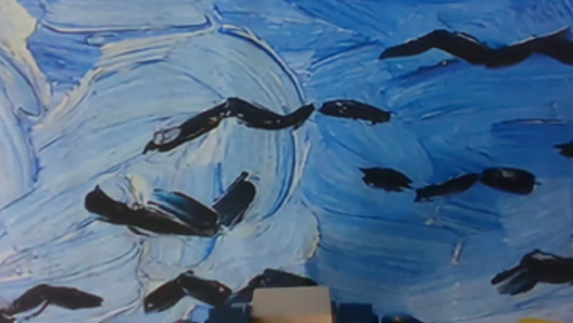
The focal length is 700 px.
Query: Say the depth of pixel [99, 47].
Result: 11.2 inches
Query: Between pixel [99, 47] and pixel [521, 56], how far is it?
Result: 6.8 inches
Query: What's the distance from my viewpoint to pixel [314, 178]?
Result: 11.5 inches
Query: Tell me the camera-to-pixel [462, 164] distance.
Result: 11.4 inches
